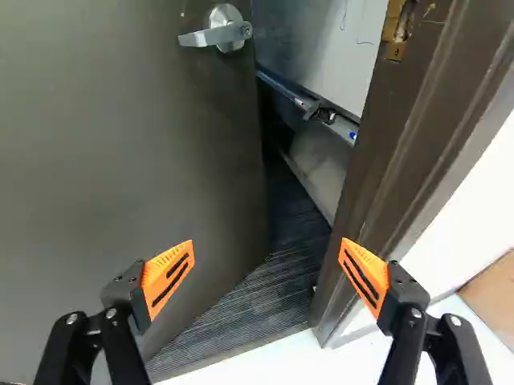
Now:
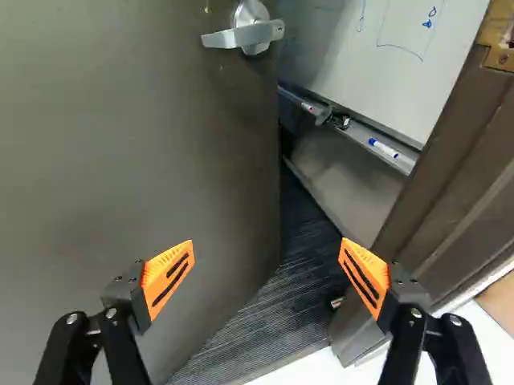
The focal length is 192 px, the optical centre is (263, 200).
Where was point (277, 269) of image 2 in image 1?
[267, 257]
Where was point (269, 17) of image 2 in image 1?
[242, 18]
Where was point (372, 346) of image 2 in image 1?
[338, 322]
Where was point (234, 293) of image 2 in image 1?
[221, 276]
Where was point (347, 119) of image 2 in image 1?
[333, 113]
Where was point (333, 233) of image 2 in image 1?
[323, 225]
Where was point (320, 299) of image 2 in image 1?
[305, 286]
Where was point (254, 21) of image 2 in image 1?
[227, 22]
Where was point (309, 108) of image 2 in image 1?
[301, 104]
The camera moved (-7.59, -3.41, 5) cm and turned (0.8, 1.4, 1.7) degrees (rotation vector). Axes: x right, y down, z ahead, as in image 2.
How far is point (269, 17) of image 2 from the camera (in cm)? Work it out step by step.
In image 1: (242, 18)
Lens distortion: small
With the camera's turn undone = (242, 18) rotated by (-0.8, -1.4, -1.7) degrees = (232, 23)
Parallax in x = 232 - 269 = -37 px
Pixels from centre = 232 - 263 = -31 px
Depth = (focal length * move right - pixels from centre * move ahead) / parallax = (192 * (-7.59) - (-31) * 5) / (-37) = (-1457.28 - (-155)) / (-37) = -1302.28 / (-37) = 35.2 cm
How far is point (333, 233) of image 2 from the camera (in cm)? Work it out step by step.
In image 1: (323, 225)
Lens distortion: small
With the camera's turn undone = (323, 225) rotated by (-0.8, -1.4, -1.7) degrees = (319, 226)
Parallax in x = 319 - 333 = -14 px
Pixels from centre = 319 - 263 = 56 px
Depth = (focal length * move right - pixels from centre * move ahead) / parallax = (192 * (-7.59) - 56 * 5) / (-14) = (-1457.28 - 280) / (-14) = -1737.28 / (-14) = 124.1 cm
